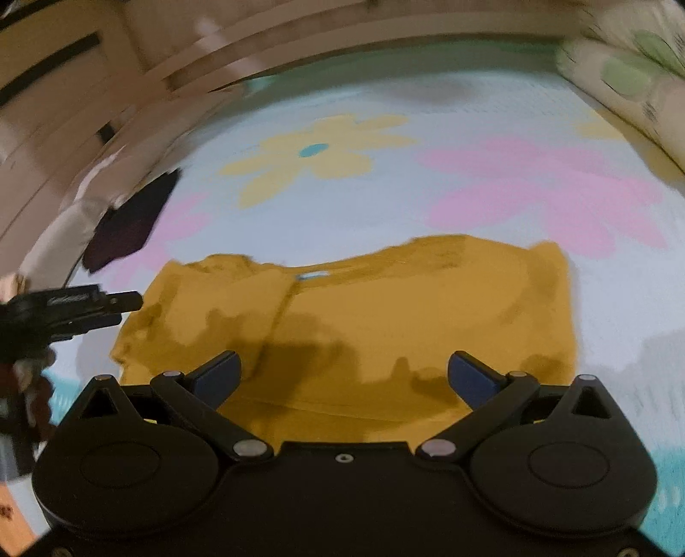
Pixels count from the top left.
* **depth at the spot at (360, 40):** 74.7 centimetres.
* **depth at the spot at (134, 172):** 62.9 centimetres.
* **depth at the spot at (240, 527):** 3.8 centimetres.
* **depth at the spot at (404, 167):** 37.5 centimetres.
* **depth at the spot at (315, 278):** 29.0 centimetres.
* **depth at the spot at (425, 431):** 18.1 centimetres.
